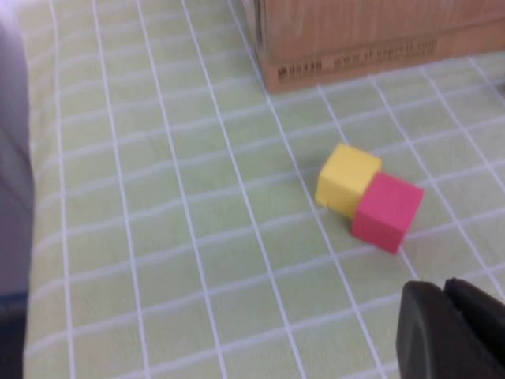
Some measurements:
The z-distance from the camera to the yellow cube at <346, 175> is 13.8 inches.
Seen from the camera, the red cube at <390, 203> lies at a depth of 13.1 inches.
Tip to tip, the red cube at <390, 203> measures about 2.0 inches.
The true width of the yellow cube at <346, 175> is 1.4 inches.
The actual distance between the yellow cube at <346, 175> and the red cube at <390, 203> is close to 1.5 inches.
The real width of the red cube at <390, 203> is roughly 1.4 inches.
